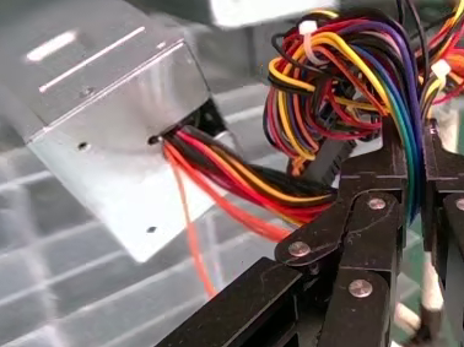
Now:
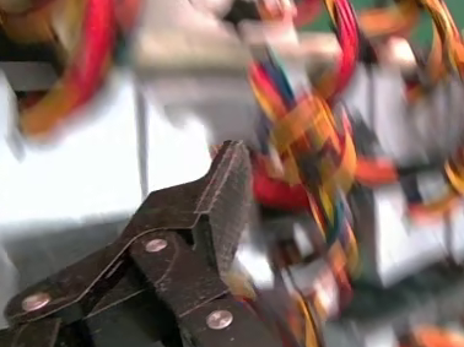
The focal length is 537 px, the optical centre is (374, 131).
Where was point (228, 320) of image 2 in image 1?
on the gripper
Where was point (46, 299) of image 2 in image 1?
on the gripper
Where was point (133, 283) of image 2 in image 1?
on the gripper
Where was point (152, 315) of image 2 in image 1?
on the gripper
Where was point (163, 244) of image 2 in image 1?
on the gripper
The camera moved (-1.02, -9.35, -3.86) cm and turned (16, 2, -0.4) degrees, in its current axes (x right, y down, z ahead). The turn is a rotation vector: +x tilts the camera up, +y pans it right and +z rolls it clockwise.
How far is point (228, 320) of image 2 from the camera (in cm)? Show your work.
Match in image 1: it moves with the camera, so can't triangulate
Depth by eye ≈ 8.2 cm
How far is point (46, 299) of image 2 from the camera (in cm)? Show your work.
Match in image 1: it moves with the camera, so can't triangulate
Depth by eye ≈ 8.8 cm
